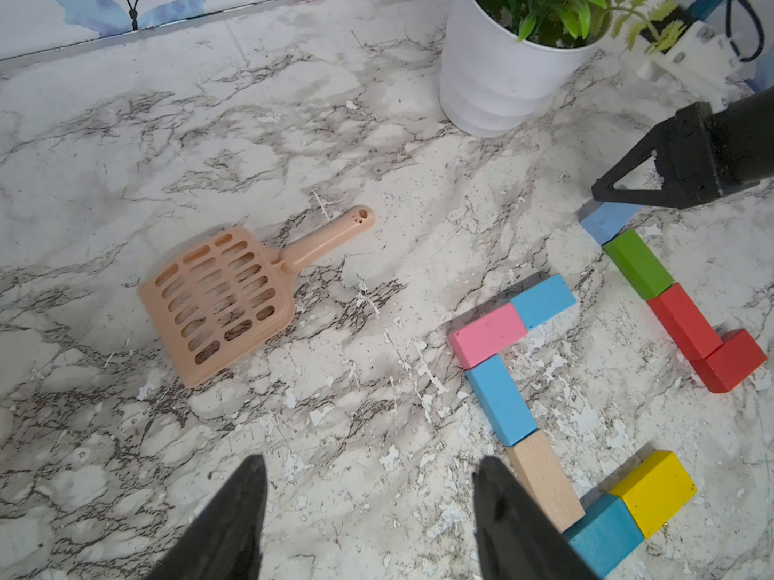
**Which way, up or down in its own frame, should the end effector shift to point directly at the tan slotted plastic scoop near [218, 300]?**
down

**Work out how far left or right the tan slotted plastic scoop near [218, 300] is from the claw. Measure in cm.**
11.1 cm left

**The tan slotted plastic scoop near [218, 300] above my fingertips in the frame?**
yes

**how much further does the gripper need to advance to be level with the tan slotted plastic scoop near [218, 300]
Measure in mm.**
around 162 mm

